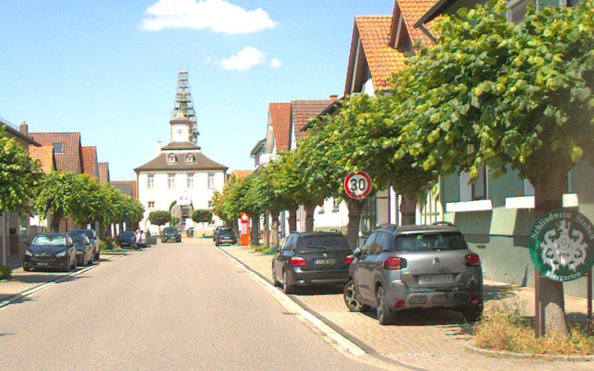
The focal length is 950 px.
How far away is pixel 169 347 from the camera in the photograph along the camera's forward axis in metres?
12.8

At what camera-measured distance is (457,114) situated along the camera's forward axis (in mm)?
12322

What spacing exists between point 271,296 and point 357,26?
20313 mm

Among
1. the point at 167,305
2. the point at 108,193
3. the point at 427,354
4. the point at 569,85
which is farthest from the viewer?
the point at 108,193

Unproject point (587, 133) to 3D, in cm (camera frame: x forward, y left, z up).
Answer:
(1172, -343, 59)

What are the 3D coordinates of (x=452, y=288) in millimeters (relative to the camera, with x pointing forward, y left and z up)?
(15867, -2519, -1604)

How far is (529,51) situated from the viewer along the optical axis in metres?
11.8

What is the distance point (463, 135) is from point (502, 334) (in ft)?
8.21

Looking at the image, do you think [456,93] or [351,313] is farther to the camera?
[351,313]

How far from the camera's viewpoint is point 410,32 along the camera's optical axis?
3603 cm

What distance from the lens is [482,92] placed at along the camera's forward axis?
11.8m

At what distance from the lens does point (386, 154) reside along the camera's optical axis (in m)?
19.1

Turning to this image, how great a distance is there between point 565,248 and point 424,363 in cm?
244

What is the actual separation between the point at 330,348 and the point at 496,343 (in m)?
2.30

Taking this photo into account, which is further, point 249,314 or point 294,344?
point 249,314

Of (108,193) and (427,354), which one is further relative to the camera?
(108,193)

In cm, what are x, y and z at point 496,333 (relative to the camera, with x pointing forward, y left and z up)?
(1271, -259, -185)

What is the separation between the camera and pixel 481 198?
27.7 m

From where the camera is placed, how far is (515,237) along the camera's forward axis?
78.2ft

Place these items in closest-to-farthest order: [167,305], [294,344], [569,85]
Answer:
1. [569,85]
2. [294,344]
3. [167,305]

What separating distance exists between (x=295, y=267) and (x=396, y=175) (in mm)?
4376

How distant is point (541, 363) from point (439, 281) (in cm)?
435

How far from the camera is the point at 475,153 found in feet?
41.5
